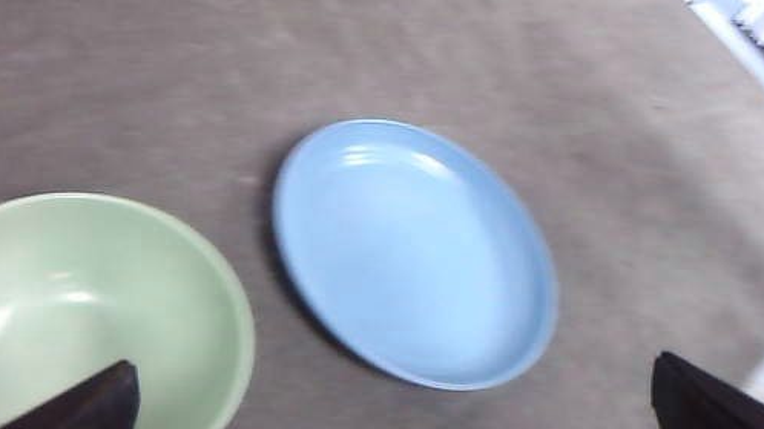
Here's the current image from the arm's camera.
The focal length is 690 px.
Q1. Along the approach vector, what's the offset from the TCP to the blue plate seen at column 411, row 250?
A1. 32.5 centimeters.

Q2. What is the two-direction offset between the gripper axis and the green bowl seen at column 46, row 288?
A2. 17.1 centimeters to the left; 8.4 centimeters down.

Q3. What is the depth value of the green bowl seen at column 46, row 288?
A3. 34.0 centimeters.

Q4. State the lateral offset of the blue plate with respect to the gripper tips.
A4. 0.8 centimeters to the right.

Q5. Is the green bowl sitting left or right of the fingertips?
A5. Left.

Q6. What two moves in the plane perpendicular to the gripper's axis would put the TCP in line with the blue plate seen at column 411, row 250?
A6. 0.8 centimeters to the right; 11.9 centimeters down.

